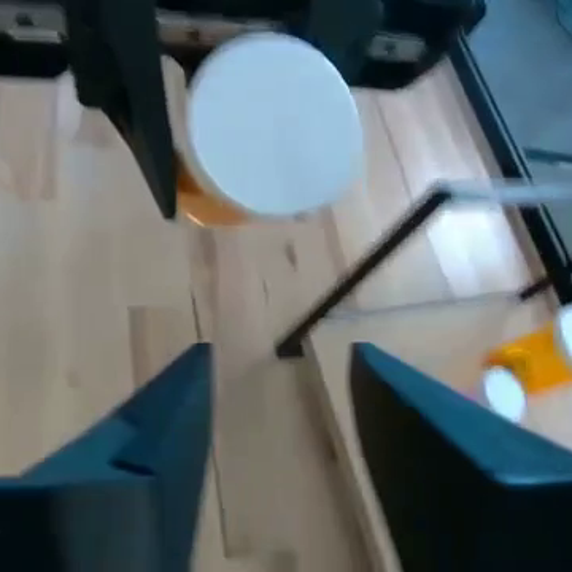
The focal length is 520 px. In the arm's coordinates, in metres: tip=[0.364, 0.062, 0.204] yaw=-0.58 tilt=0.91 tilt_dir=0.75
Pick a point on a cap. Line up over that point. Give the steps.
Cap: pixel (272, 124)
Spot straight below the gripper: (152, 504)
Offset right in the image ≈ -0.009 m (measured parallel to the ground, though from here the point appears right of the landing spot)
Offset up in the image ≈ 0.059 m
Image right, in the arm's axes = (cos(yaw), sin(yaw)) = (cos(-0.58), sin(-0.58)) = (0.836, -0.548)
Image up, in the arm's axes = (-sin(yaw), cos(yaw)) = (0.548, 0.836)
Move = offset right × image right + offset up × image up = -0.009 × (0.836, -0.548) + 0.059 × (0.548, 0.836) = (0.025, 0.054) m
Goal = tip + move = (0.364, 0.062) + (0.025, 0.054) = (0.389, 0.116) m
Length of the move = √(0.025² + 0.054²) = 0.060 m
Lined up already (within 0.02 m)? 0.060 ≥ 0.02, so no
